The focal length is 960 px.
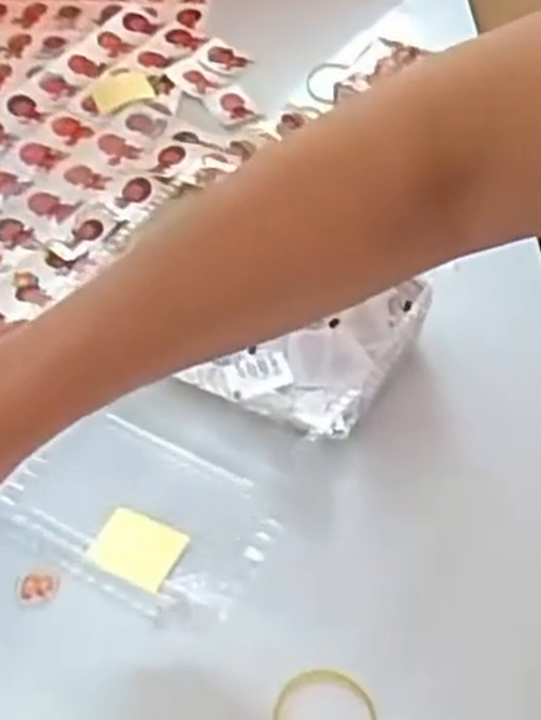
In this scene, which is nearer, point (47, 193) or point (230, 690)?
point (230, 690)

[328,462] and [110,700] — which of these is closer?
[110,700]

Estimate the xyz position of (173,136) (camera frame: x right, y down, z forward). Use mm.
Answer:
(-63, -148, 647)

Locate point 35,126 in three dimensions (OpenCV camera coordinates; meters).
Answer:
(-0.155, -0.157, 0.664)

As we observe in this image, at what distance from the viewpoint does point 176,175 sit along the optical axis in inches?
24.44

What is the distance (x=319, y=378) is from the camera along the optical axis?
497 mm

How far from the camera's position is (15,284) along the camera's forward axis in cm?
57.2

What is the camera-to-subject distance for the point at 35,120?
67.1cm

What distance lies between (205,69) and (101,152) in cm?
11.3

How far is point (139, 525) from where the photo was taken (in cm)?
46.4

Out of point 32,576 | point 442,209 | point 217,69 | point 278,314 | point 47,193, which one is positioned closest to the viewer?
point 442,209

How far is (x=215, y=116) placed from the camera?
2.188ft

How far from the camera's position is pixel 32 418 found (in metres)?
0.38

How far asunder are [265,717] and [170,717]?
0.04 m

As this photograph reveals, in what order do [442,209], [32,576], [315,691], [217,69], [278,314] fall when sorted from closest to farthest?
[442,209], [278,314], [315,691], [32,576], [217,69]

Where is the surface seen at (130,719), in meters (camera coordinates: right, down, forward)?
(-0.057, 0.150, 0.417)

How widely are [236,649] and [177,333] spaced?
0.15 m

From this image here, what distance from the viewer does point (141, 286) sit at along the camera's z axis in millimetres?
350

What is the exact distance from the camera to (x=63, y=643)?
43.7 cm

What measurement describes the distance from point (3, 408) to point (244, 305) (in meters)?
0.10

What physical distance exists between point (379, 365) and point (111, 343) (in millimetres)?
171

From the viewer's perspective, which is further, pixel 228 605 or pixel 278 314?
pixel 228 605

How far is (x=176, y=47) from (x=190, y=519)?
395 millimetres
